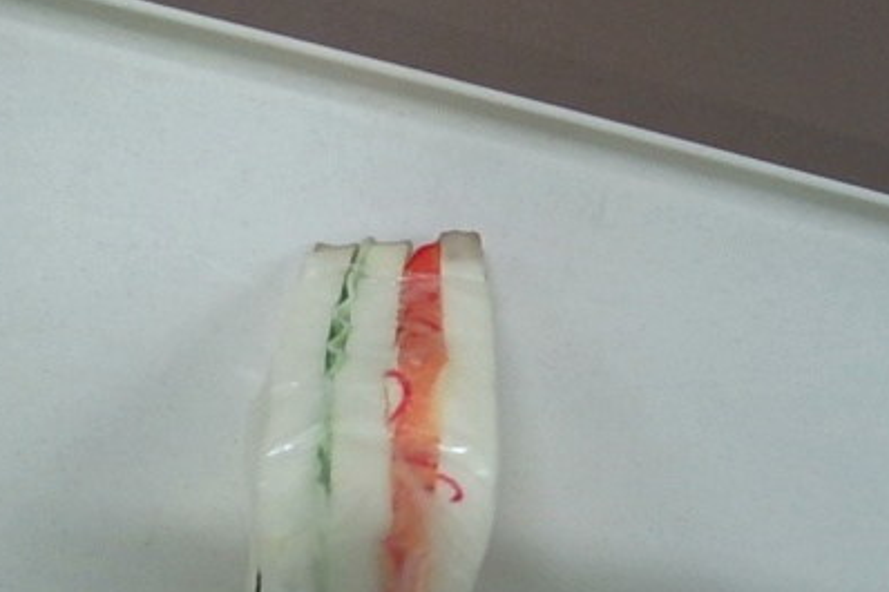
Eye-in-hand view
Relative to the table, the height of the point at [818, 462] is 0.000 m.
